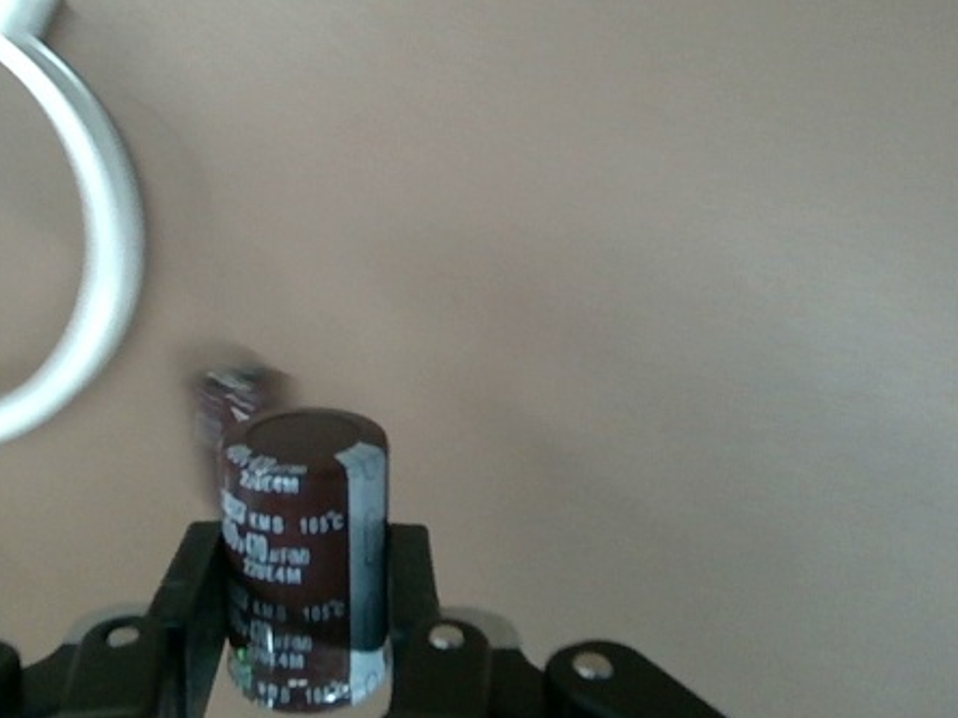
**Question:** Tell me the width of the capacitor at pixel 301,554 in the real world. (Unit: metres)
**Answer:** Around 0.028 metres across.

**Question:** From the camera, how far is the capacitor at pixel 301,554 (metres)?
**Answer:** Somewhere near 0.140 metres.

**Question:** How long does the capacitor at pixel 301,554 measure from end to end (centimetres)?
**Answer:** Roughly 5.2 centimetres.

